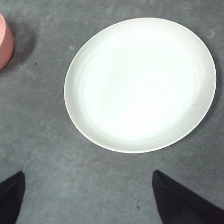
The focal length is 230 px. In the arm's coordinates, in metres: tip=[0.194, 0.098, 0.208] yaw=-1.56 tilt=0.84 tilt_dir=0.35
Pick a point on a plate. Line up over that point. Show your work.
Plate: at (140, 84)
Spot straight below the gripper: (139, 204)
Gap right in the image ≈ 0.015 m
Gap up in the image ≈ 0.165 m
Image right, in the arm's axes = (cos(yaw), sin(yaw)) = (cos(-1.56), sin(-1.56)) = (0.011, -1.000)
Image up, in the arm's axes = (-sin(yaw), cos(yaw)) = (1.000, 0.011)
Move = gap right · image right + gap up · image up = 0.015 · (0.011, -1.000) + 0.165 · (1.000, 0.011) = (0.165, -0.013) m
New position = tip + move = (0.194, 0.098) + (0.165, -0.013) = (0.359, 0.085) m
Distance to move = √(0.165² + (-0.013)²) = 0.166 m
Lined up before moving (within 0.02 m)? 0.166 ≥ 0.02, so no
